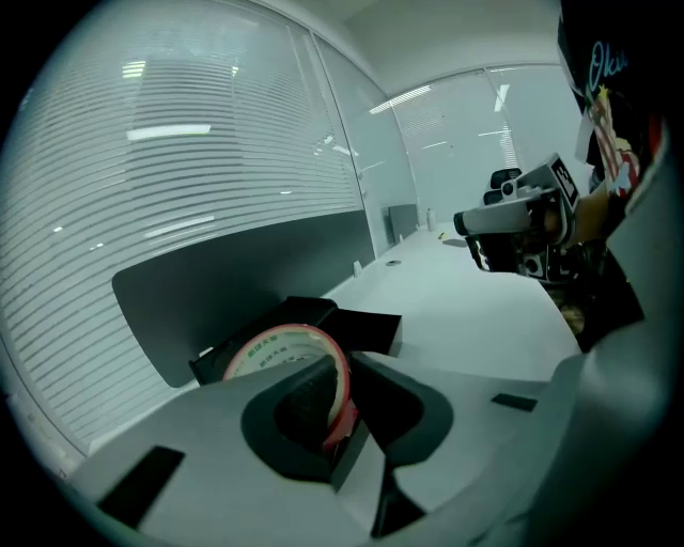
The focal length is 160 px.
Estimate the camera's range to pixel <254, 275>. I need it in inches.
12.8 inches.
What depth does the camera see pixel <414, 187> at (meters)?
1.516 meters or so.
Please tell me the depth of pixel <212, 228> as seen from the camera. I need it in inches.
11.3 inches, roughly.
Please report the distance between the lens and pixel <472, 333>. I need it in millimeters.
I'd estimate 213 millimeters.
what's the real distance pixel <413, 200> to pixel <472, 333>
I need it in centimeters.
Best guess: 155.1 centimeters.
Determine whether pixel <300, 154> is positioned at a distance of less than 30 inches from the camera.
yep
